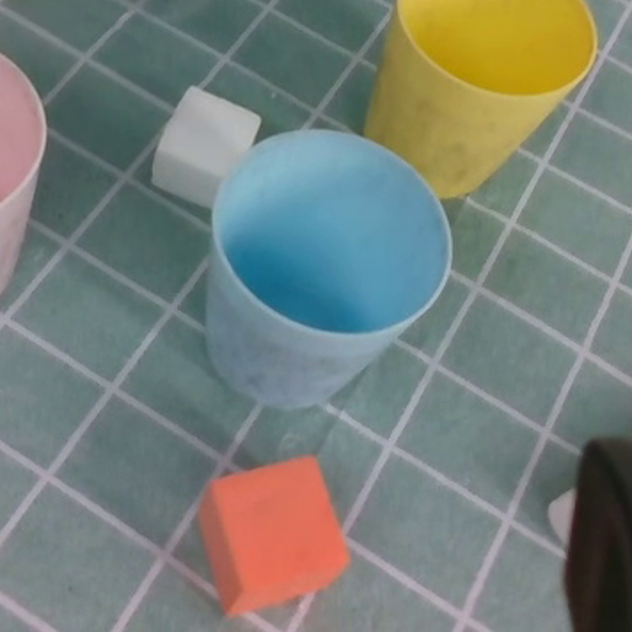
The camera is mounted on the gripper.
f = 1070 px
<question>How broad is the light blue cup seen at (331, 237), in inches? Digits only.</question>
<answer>4</answer>
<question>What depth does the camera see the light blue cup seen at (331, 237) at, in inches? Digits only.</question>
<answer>16</answer>
